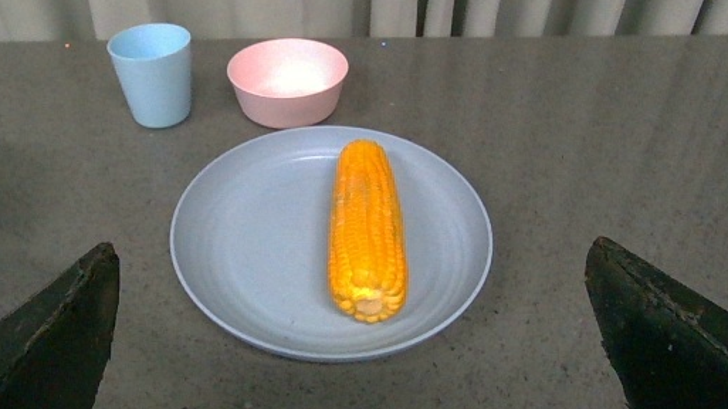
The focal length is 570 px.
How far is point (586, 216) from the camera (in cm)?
44.2
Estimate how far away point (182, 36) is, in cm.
54.1
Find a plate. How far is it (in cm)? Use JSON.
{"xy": [251, 217], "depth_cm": 43.3}
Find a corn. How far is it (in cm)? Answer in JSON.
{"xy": [368, 264], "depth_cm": 33.9}
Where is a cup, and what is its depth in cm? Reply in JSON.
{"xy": [148, 75], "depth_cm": 50.6}
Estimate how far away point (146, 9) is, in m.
0.688
